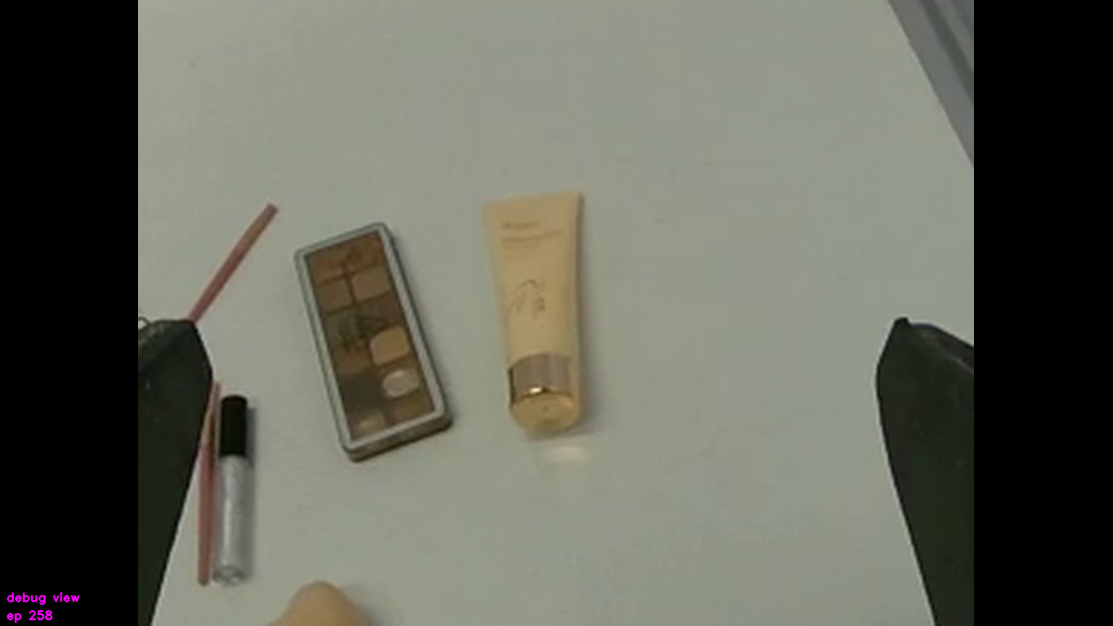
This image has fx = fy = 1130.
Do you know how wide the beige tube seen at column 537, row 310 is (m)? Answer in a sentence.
My estimate is 0.038 m.
